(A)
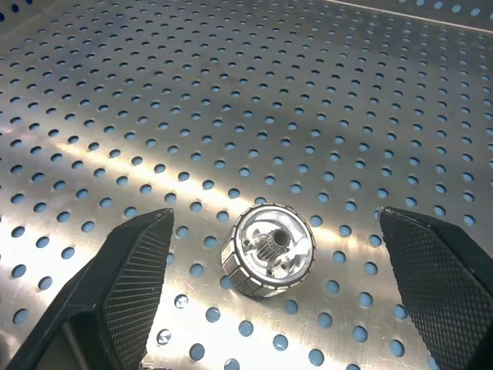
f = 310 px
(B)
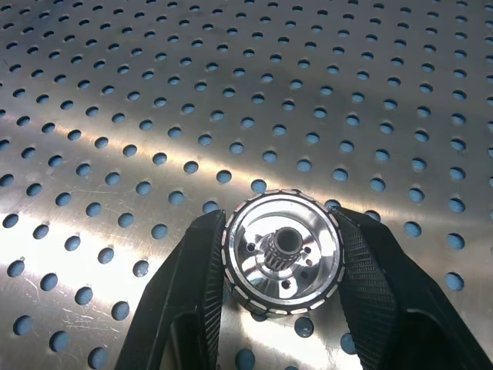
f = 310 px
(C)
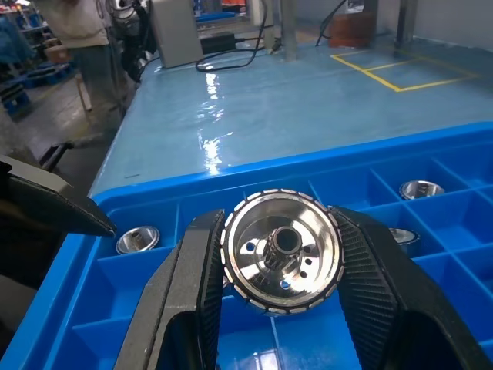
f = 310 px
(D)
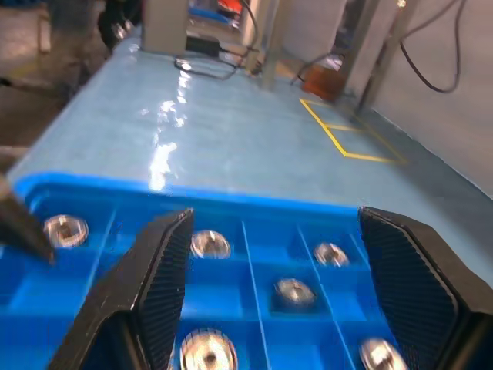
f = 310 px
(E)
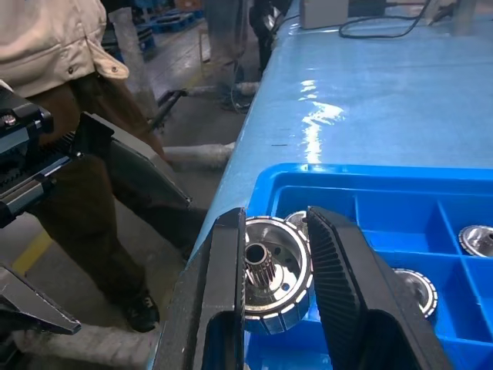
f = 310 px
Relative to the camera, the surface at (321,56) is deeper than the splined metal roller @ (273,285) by 20.0 in.
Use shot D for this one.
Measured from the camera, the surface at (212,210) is 10.7 in away.
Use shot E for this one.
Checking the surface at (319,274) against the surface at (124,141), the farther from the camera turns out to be the surface at (124,141).
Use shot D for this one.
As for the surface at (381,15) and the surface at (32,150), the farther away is the surface at (381,15).
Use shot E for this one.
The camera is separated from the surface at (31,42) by 19.2 in.
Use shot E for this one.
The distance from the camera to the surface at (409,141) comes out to 13.4 in.
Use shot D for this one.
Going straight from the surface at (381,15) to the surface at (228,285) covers 36.5 in.
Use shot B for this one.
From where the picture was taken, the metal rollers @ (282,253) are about 3.5 in away.
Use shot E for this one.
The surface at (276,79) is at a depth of 21.5 in.
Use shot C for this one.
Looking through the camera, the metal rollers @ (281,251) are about 3.1 in away.
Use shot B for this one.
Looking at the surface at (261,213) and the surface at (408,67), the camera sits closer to the surface at (261,213).
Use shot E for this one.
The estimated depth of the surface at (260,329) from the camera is 4.2 in.
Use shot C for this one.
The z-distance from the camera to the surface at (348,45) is 32.6 in.
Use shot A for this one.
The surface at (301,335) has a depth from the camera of 6.7 in.
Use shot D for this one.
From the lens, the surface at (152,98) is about 23.0 in away.
